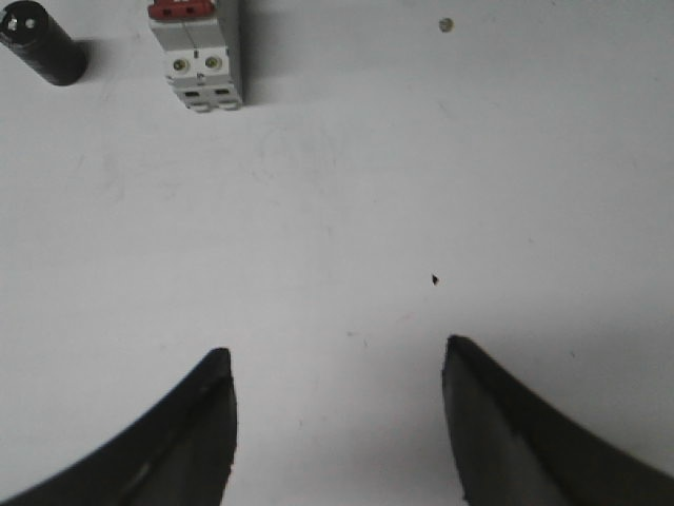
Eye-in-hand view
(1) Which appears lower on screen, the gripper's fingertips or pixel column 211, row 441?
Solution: pixel column 211, row 441
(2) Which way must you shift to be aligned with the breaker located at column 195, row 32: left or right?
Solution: left
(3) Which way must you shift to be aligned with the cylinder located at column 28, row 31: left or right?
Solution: left
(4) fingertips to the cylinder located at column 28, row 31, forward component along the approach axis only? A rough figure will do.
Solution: around 0.21 m
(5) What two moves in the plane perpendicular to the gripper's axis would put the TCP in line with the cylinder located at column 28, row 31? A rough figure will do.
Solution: left 0.17 m / up 0.08 m
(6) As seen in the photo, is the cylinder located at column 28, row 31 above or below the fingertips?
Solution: above
